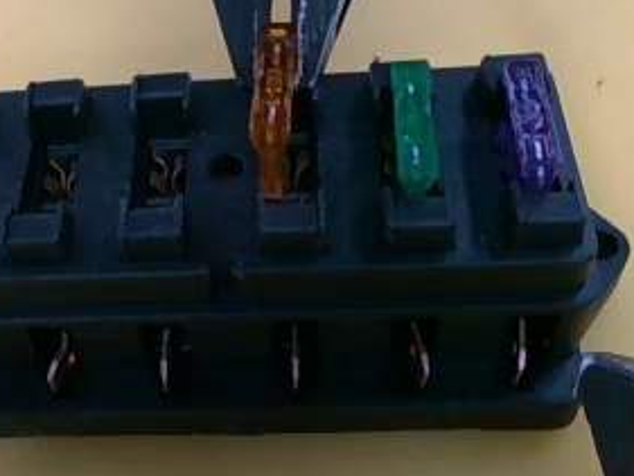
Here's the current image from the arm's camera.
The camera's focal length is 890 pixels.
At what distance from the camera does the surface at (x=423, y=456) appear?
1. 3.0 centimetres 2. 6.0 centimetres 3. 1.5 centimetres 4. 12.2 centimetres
4

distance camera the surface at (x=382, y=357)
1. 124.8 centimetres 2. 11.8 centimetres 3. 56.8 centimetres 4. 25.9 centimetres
2

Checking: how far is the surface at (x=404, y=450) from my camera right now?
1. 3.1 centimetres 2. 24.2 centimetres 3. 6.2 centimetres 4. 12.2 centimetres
4

